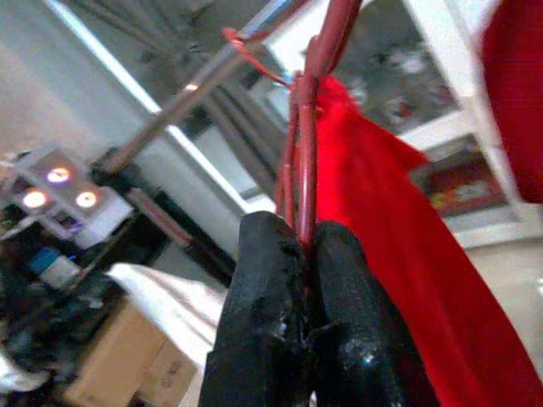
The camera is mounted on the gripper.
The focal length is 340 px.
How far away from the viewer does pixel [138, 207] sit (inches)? Around 21.9 in.
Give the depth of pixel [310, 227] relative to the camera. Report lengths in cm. Around 8.6 cm.
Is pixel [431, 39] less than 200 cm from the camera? Yes.
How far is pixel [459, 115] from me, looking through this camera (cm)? Around 79.0 cm.
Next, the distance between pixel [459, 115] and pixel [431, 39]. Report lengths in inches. Around 7.4 in.
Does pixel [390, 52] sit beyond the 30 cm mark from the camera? Yes.
